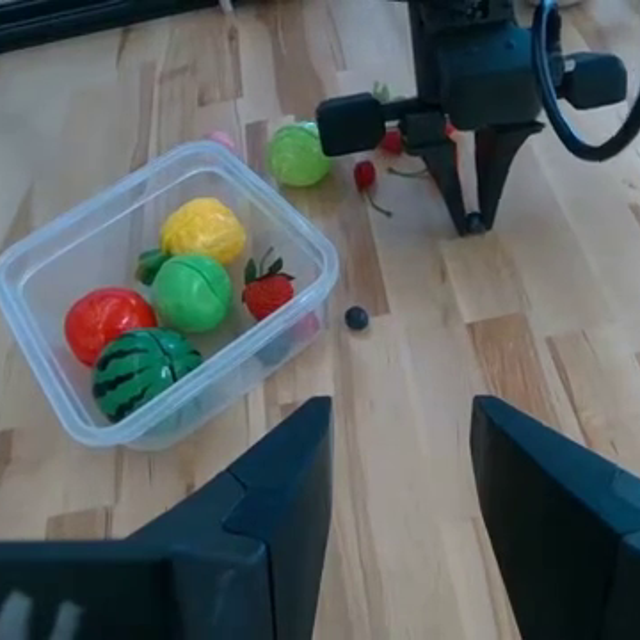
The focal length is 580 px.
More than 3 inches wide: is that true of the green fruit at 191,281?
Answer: no
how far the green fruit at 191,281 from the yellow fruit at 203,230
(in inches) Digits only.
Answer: 2.1
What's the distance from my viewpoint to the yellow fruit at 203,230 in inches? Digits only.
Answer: 15.5
